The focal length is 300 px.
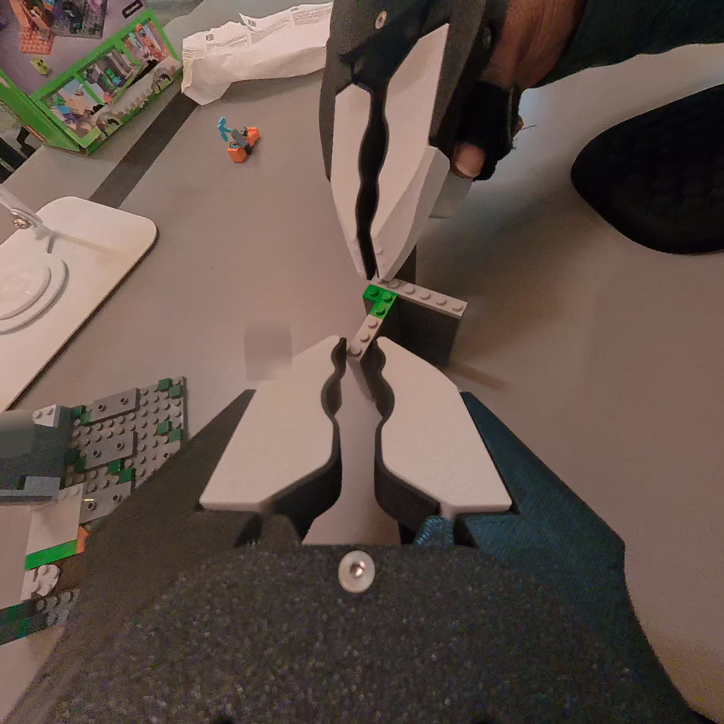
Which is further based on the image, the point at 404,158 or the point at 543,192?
the point at 543,192

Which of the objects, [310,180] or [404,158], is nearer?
[404,158]

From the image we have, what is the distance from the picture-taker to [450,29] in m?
0.111

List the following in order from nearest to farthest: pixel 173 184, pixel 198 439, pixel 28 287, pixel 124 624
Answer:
1. pixel 124 624
2. pixel 198 439
3. pixel 28 287
4. pixel 173 184

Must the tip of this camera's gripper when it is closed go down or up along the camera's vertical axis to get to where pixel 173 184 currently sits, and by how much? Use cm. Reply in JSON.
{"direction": "up", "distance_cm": 17.7}

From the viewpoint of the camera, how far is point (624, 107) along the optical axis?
272 mm

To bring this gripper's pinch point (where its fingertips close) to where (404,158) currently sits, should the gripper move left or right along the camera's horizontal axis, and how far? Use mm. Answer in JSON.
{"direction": "right", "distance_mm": 19}

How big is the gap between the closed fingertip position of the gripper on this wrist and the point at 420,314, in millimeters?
36

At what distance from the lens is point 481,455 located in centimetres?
7.4

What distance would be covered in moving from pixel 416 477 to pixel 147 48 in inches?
23.25

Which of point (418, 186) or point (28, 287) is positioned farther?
point (28, 287)

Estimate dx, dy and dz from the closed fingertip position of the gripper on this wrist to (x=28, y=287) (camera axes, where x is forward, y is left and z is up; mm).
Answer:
(123, 292, 57)

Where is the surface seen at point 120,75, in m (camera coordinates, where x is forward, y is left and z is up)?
(0.363, 0.289, 0.343)

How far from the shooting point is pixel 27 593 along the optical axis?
17.1 centimetres

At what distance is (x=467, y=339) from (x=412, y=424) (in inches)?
5.48

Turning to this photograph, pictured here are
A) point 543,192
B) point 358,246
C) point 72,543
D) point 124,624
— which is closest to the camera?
point 124,624

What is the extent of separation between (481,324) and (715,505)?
0.146 metres

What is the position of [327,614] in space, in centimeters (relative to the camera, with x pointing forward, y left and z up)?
(4.4, 0.5, -3.7)

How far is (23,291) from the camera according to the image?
26.6 cm

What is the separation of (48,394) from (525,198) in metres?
0.406

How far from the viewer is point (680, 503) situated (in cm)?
15.3

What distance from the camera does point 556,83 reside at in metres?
0.299

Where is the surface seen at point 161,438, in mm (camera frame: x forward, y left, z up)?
(200, 132, -50)

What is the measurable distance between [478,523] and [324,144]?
0.604ft

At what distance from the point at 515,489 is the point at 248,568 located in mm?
55

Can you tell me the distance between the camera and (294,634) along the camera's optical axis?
4.2cm

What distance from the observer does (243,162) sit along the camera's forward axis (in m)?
0.319
